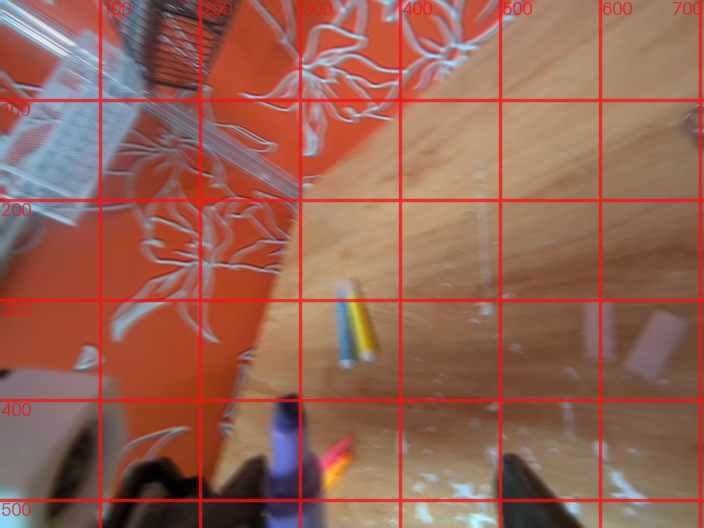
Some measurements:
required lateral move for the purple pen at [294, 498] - Left
